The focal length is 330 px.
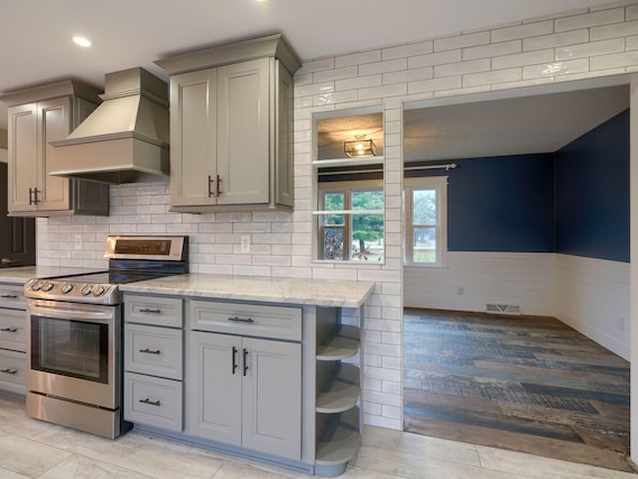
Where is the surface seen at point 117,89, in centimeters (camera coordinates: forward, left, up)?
(241, 149, 110)

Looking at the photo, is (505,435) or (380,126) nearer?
(505,435)

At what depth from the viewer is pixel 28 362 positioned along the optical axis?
7.05 feet

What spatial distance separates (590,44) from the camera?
6.11 feet

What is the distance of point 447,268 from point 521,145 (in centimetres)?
207

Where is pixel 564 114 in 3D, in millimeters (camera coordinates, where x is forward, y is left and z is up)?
(3639, -2600, 1321)

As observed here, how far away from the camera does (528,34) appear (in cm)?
195

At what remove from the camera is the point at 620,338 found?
3548 millimetres

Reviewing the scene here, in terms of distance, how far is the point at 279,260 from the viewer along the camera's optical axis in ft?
7.91

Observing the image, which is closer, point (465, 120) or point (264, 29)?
point (264, 29)

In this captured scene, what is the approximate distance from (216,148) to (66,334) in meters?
1.52

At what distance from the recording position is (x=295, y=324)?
166 cm

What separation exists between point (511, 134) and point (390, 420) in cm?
376

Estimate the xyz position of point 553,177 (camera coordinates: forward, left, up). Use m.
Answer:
(5.11, -3.49, 0.92)

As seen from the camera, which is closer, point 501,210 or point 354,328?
point 354,328

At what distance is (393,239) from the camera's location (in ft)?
7.17

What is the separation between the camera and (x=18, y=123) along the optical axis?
2.73 meters

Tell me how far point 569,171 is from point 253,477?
5.23m

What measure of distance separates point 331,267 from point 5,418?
2412 mm

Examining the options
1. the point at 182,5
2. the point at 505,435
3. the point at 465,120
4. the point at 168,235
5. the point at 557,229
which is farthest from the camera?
the point at 557,229

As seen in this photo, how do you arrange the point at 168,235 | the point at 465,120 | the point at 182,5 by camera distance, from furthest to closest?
the point at 465,120 > the point at 168,235 > the point at 182,5

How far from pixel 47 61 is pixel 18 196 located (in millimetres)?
1184

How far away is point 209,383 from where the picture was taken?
1816mm
